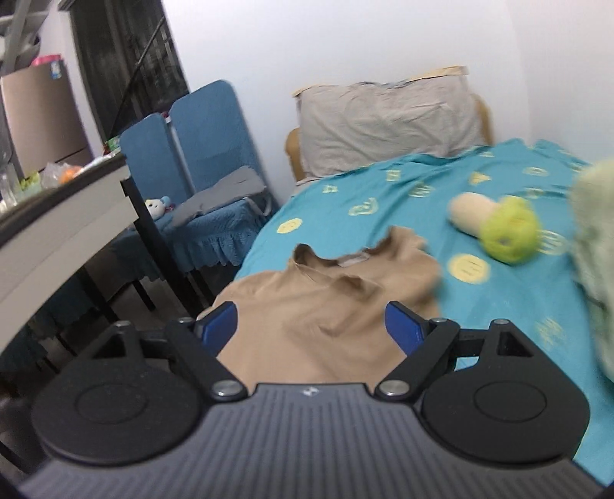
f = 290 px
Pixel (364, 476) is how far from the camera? I'd say 0.033 meters.
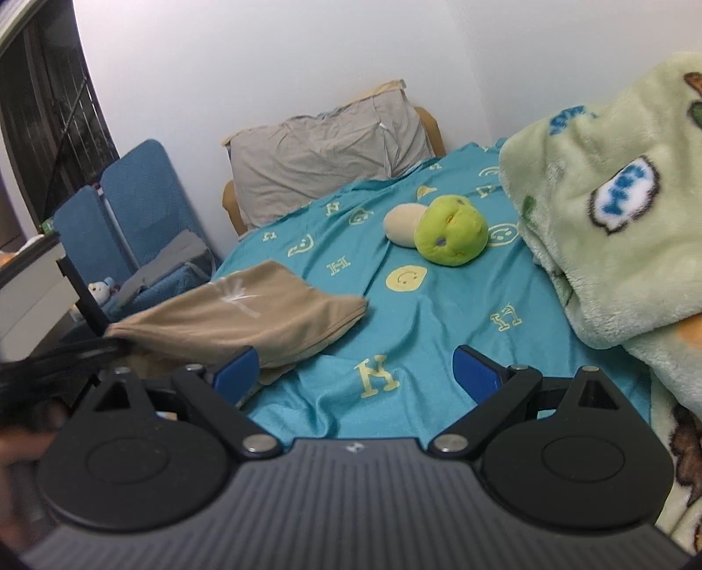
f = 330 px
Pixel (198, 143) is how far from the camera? I'd say 1.151 meters.
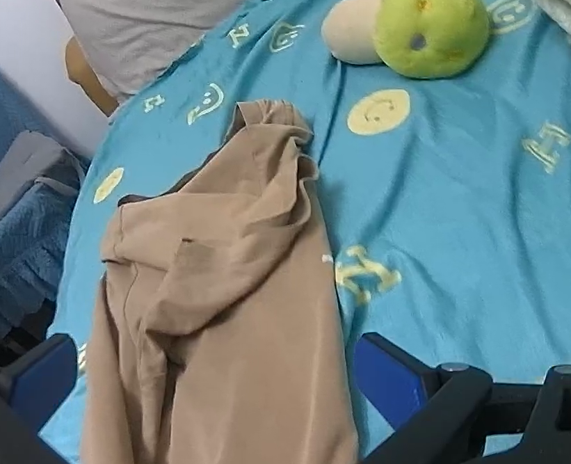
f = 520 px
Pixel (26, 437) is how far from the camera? I'd say 0.065 meters.
